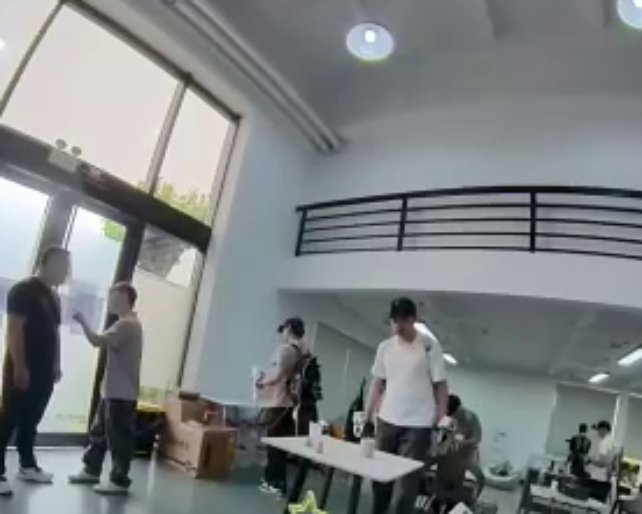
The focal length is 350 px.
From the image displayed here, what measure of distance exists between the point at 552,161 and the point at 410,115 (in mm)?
2020

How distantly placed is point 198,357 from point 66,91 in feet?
10.088

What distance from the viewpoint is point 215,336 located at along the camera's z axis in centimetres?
386.3

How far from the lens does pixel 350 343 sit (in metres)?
6.618

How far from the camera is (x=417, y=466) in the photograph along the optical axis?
1.601 m

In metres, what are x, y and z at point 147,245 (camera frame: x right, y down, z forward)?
(-1.837, -0.206, 3.617)

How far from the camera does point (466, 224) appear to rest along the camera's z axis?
4.166 m

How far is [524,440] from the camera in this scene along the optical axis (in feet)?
18.700

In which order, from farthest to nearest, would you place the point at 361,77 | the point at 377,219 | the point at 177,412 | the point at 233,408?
the point at 361,77
the point at 377,219
the point at 233,408
the point at 177,412

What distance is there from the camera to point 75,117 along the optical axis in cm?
306.0

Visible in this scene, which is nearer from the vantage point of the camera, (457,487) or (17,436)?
(17,436)

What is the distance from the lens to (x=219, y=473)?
2833 millimetres

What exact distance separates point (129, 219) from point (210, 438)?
2.391 meters

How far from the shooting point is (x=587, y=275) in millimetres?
3163

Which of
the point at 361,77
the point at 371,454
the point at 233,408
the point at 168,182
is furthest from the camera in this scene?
the point at 361,77

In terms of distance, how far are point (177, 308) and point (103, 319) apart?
917mm

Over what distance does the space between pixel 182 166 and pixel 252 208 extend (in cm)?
100.1

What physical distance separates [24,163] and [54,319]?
1587 millimetres

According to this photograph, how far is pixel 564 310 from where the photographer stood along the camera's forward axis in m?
3.746

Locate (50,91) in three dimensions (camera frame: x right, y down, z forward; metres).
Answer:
(-2.404, -1.756, 2.843)

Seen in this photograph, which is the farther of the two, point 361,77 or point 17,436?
point 361,77

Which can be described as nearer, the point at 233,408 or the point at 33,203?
the point at 33,203

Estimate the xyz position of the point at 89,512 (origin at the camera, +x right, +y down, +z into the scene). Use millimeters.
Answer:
(-1446, 1489, 1475)
